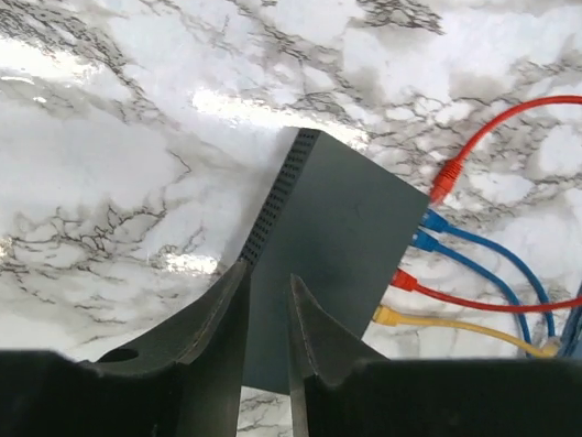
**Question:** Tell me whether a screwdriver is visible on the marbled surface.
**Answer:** No, there is no screwdriver in view.

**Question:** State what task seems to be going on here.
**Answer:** Handling cable connections on a box

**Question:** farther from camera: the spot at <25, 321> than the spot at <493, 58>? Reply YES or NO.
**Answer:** NO

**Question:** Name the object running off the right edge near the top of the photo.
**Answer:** A red cable

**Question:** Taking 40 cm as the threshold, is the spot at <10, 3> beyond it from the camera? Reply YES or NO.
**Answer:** NO

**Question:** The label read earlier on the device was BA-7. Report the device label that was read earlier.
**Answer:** BA-7

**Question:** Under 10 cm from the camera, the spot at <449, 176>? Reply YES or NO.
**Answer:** NO

